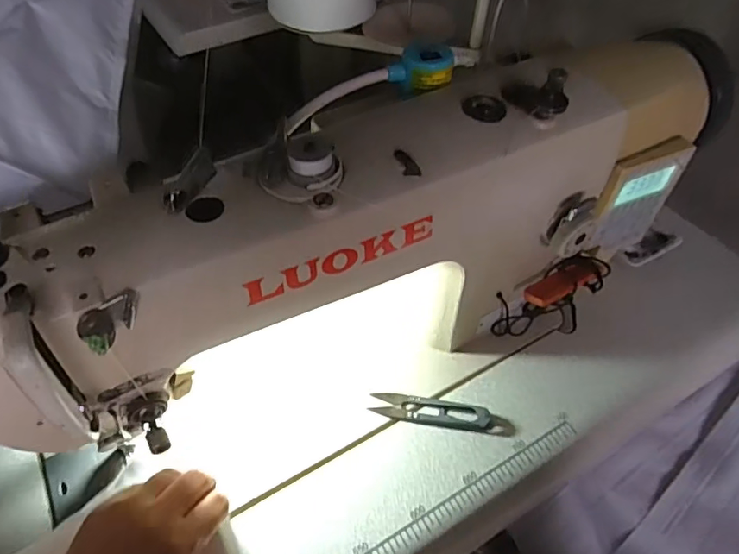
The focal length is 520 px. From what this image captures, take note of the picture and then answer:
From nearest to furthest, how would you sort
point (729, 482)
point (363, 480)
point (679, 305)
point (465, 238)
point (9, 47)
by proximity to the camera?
point (465, 238)
point (363, 480)
point (679, 305)
point (729, 482)
point (9, 47)

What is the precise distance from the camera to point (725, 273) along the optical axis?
57.0 cm

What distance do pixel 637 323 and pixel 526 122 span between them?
0.869ft

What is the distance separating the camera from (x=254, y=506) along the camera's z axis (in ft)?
1.304

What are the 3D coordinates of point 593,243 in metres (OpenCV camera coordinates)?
(0.199, -0.030, 0.468)

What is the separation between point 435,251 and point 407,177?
0.063 metres

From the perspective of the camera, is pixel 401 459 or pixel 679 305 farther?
pixel 679 305

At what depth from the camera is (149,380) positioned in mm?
304

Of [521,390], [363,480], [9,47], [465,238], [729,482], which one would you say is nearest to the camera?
[465,238]

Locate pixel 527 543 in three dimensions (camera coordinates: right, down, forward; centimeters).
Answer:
(19.5, 33.0, 65.0)

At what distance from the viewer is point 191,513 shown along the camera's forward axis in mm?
331

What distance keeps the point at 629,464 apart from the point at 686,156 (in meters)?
0.379

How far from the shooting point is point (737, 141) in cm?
94.1

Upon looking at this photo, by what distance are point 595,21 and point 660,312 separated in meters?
0.548

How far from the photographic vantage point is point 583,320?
1.700ft

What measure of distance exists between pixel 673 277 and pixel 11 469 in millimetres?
638

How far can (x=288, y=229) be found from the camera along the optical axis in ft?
0.955

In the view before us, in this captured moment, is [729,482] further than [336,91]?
Yes

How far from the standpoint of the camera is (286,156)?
0.297 meters

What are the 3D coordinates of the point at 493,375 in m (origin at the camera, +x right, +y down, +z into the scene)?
(0.113, 0.090, 0.478)

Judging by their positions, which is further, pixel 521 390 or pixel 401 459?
pixel 521 390

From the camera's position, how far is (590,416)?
0.457 m

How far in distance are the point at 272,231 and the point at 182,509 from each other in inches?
7.54
